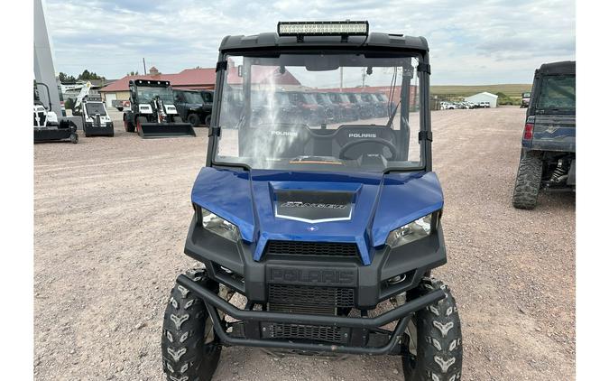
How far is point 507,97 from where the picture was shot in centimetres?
7519

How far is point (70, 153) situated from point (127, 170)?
136 inches

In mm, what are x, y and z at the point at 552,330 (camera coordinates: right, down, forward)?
(1948, 1102, 3150)

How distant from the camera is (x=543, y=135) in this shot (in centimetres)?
589

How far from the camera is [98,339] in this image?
2.97 meters

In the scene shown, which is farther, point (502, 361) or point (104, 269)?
point (104, 269)

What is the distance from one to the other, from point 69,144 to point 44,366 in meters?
12.9

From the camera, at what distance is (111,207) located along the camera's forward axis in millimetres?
6242

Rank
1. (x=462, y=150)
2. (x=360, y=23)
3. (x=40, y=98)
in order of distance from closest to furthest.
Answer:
(x=360, y=23) → (x=462, y=150) → (x=40, y=98)

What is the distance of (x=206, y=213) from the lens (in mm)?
2320

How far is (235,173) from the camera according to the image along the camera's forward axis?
2.54 m

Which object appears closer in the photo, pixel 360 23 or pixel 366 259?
pixel 366 259

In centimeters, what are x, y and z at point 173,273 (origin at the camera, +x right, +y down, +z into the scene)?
(-131, 83, 401)

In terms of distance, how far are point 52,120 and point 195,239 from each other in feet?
48.6

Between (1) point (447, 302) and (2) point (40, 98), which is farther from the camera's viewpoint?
(2) point (40, 98)

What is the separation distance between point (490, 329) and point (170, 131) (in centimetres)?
1549

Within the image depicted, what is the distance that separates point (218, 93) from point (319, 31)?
832 millimetres

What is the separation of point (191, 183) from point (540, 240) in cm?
600

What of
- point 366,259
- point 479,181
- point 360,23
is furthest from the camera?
point 479,181

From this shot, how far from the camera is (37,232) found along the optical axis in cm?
509

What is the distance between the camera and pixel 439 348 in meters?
2.11

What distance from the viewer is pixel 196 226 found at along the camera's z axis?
7.62 ft

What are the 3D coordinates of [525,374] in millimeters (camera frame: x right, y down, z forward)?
(1470, 1221, 2668)
